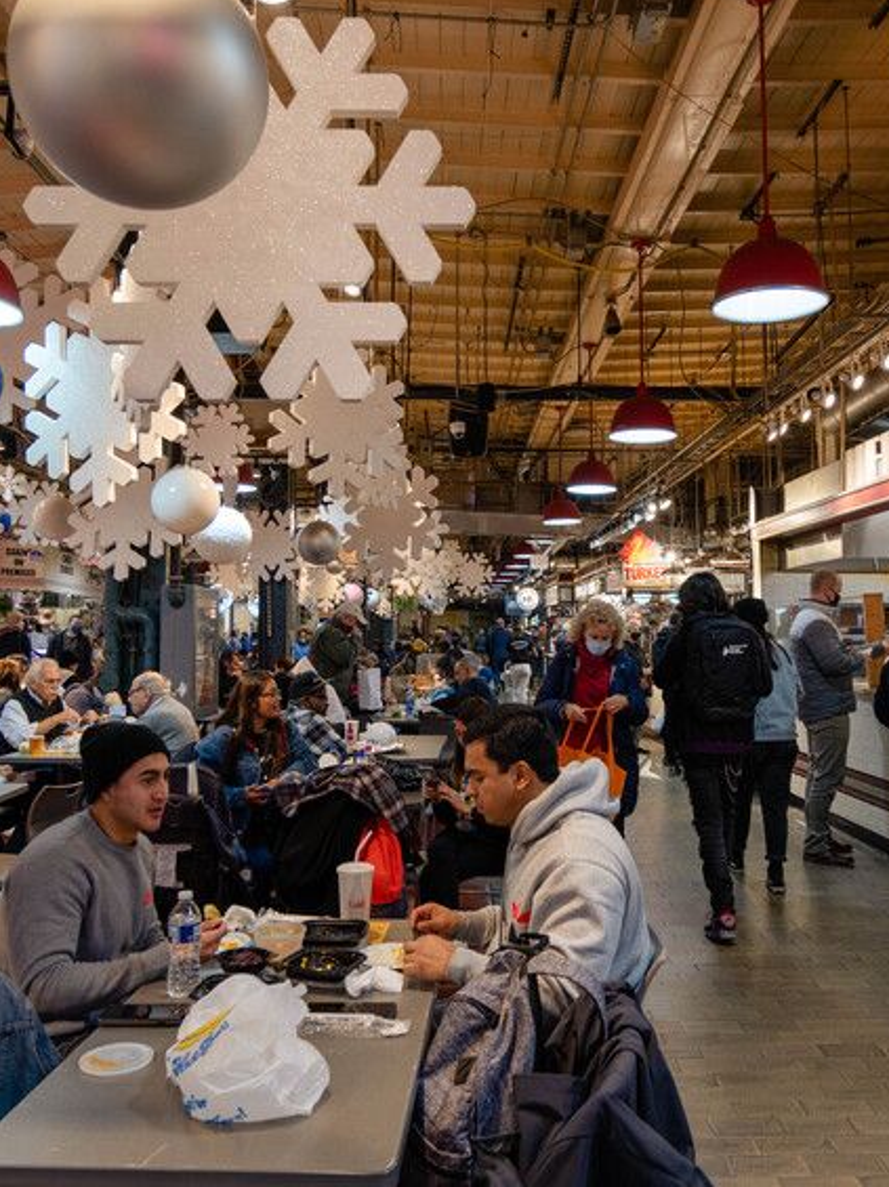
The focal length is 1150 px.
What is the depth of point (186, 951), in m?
2.859
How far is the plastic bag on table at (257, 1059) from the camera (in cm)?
208.0
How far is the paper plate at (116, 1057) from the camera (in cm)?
230.5
